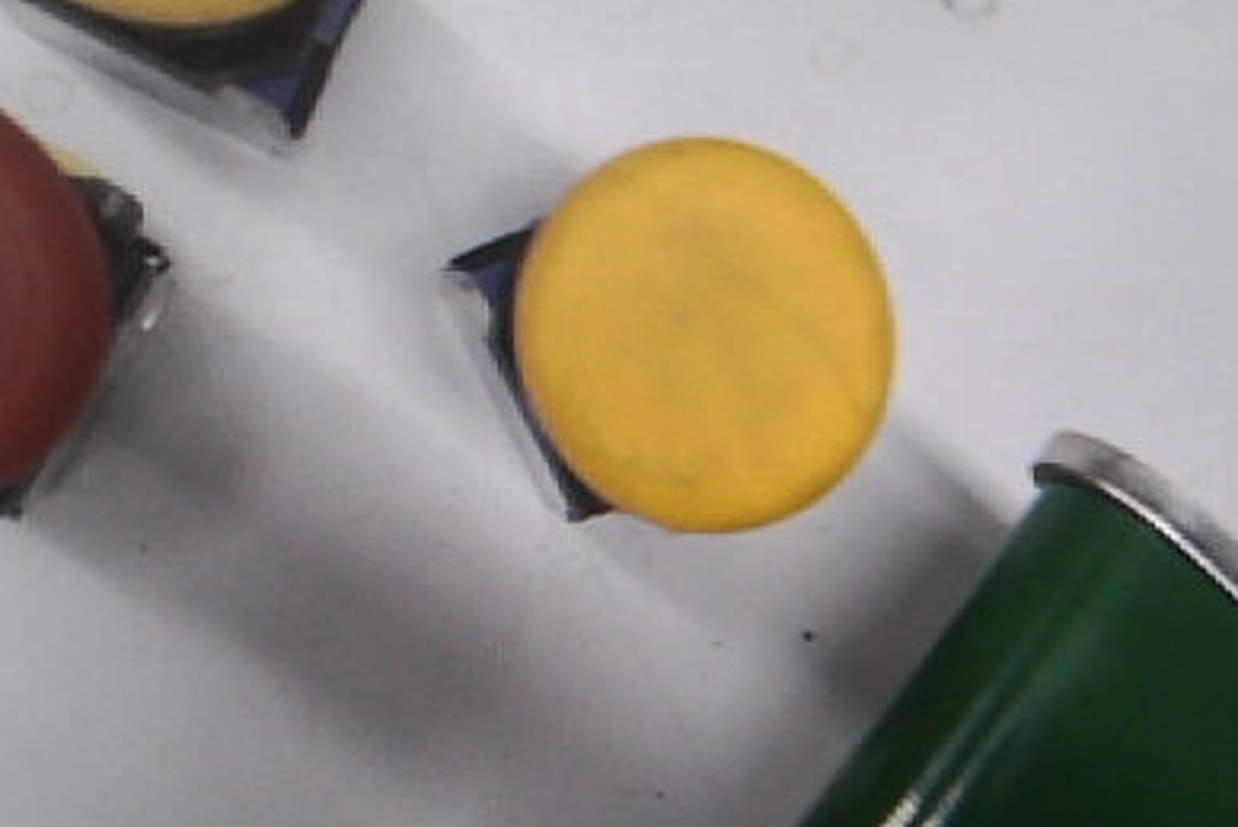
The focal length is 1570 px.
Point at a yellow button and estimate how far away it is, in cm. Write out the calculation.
Location: (703, 311)
Edges: (703, 142), (703, 531)
Span in pixels = 531 - 142 = 389 px
Physical span ≈ 3.8 cm
Depth = focal length × physical span / span in pixels = 1570 × 3.8 / 389 = 15.3 cm
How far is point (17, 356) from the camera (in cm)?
13.5
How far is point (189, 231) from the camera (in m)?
0.208
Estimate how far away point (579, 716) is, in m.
0.231
